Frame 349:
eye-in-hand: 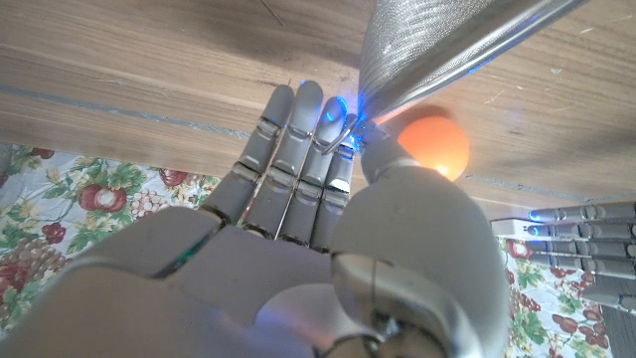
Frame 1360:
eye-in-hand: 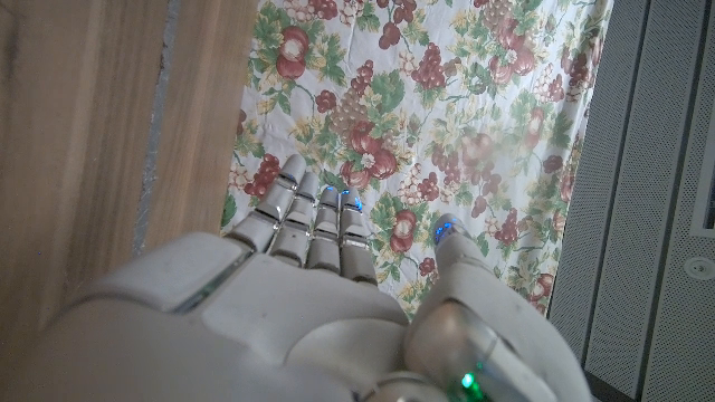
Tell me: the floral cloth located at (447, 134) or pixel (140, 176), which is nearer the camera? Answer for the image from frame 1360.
Pixel (140, 176)
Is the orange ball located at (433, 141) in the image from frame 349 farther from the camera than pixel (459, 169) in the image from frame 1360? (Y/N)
N
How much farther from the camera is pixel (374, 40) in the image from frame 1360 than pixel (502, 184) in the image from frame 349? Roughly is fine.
11 cm
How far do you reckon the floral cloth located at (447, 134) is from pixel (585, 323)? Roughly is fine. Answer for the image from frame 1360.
120 cm
